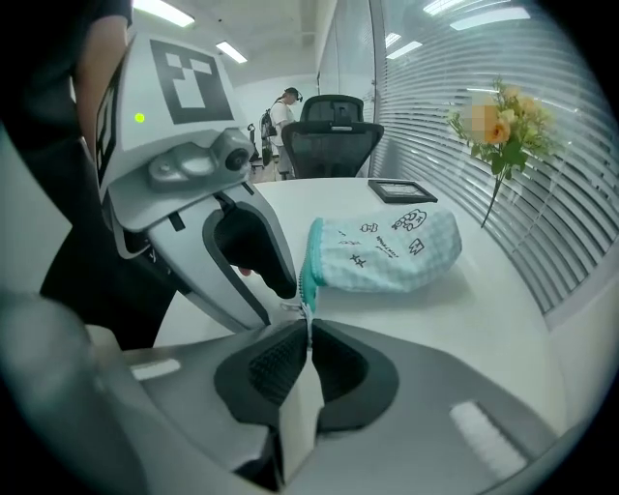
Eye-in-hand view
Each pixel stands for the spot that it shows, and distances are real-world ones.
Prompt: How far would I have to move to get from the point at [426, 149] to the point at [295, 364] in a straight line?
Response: 0.74 m

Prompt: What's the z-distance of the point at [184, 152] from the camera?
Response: 0.08 m

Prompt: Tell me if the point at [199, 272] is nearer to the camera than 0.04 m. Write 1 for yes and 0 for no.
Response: 0

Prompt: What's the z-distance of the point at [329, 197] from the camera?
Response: 0.34 m

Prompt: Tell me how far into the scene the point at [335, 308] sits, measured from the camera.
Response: 0.15 m

